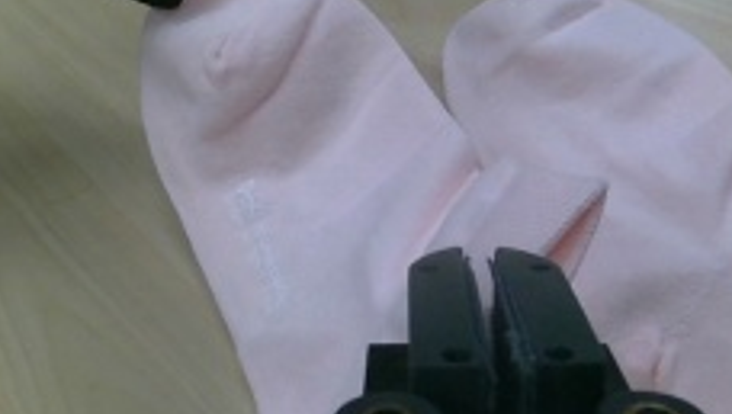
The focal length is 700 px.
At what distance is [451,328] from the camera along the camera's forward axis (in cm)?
8.2

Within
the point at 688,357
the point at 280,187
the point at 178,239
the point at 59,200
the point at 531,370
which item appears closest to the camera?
the point at 531,370

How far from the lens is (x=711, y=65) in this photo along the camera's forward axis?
8.45 inches

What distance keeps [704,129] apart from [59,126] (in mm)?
245

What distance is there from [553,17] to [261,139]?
0.363 feet

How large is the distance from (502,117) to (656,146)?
4.8cm

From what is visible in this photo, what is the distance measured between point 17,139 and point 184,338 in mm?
149

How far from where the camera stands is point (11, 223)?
0.263 metres

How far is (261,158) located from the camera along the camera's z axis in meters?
0.207

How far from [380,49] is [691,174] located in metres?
0.096

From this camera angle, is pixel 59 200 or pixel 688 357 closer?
pixel 688 357

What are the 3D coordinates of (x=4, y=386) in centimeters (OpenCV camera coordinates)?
(-10.6, 5.3, 21.0)

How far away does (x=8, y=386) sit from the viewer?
20.9cm

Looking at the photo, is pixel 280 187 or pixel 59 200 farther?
pixel 59 200

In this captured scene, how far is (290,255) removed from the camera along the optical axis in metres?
0.189

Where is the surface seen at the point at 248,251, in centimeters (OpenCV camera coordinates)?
(-3.2, 1.3, 19.7)

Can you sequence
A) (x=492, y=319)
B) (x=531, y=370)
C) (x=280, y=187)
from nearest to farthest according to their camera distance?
(x=531, y=370) → (x=492, y=319) → (x=280, y=187)

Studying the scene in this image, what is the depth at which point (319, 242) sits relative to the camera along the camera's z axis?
186 mm

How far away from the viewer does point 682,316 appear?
0.528ft

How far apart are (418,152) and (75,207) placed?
0.137 metres

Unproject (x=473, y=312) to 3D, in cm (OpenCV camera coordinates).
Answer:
(1.4, 1.3, 8.6)

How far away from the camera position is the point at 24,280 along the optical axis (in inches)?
9.41
